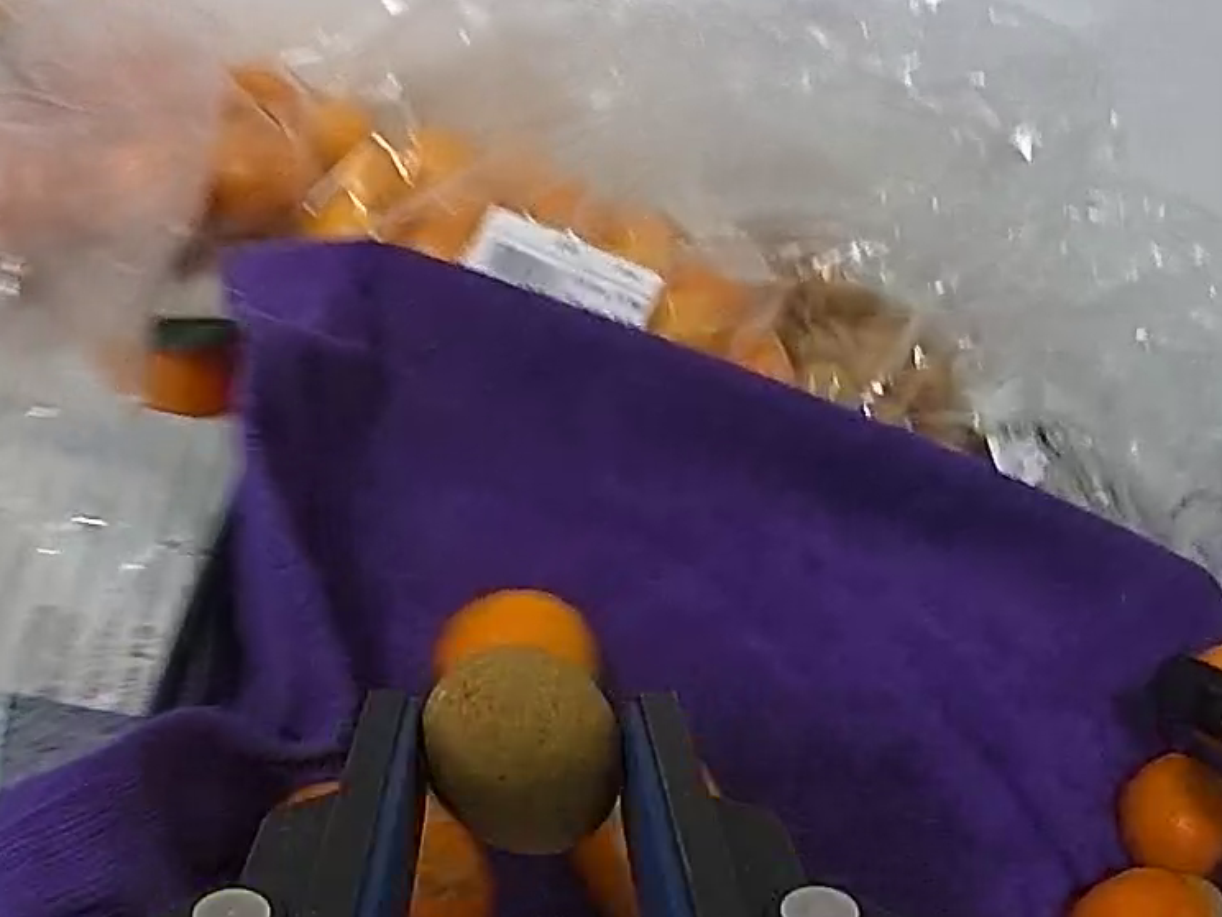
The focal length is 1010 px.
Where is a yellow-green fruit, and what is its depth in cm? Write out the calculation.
Pixel: (521, 728)
Endpoints: (520, 648), (520, 852)
Apparent size = 852 − 648 = 204 px
True size ≈ 2.4 cm
Depth = focal length × true size / apparent size = 1010 × 2.4 / 204 = 11.9 cm
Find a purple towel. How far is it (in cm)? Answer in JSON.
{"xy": [905, 646], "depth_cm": 27.7}
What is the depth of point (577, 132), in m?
0.321
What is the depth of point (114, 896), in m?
0.124
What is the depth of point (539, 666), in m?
0.113
